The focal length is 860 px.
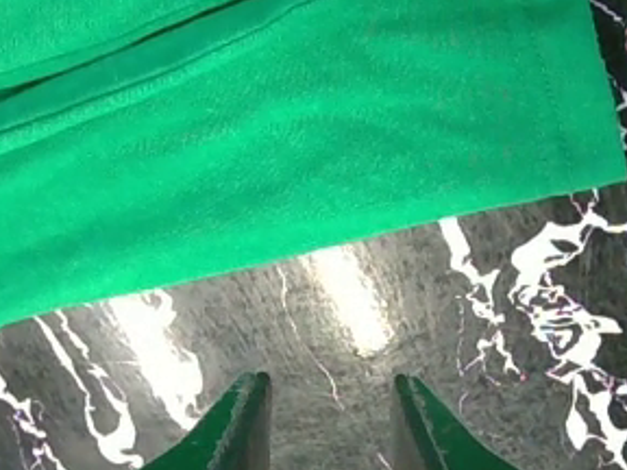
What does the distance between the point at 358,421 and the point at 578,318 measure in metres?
0.086

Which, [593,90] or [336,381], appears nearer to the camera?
[593,90]

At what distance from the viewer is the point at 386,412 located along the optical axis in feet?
0.967

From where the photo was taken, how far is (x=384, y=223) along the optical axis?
253 mm

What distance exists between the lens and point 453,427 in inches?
4.45

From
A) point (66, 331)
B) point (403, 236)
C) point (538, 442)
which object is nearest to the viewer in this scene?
point (403, 236)

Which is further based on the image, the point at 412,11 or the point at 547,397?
the point at 547,397

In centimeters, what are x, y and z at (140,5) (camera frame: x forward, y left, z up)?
(24.1, 4.8, 6.3)

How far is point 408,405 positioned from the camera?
12.6 centimetres

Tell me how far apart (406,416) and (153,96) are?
0.163m

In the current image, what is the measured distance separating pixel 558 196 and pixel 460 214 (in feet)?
0.094

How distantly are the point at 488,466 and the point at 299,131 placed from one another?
0.162m

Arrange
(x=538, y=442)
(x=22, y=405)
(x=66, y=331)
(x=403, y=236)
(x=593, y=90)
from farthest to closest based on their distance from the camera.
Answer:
(x=22, y=405) → (x=66, y=331) → (x=538, y=442) → (x=403, y=236) → (x=593, y=90)

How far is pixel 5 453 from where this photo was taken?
35.0 centimetres

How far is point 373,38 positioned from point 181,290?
0.111m

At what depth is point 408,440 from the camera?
0.115m

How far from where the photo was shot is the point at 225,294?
28.7cm

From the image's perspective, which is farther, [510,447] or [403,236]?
[510,447]

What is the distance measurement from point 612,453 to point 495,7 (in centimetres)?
15.6

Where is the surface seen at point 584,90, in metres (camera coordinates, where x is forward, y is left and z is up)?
(0.218, -0.070, 0.037)

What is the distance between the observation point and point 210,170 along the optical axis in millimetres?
261

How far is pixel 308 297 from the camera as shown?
280mm

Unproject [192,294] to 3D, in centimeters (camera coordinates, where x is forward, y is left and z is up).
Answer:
(29.0, 4.1, -2.1)
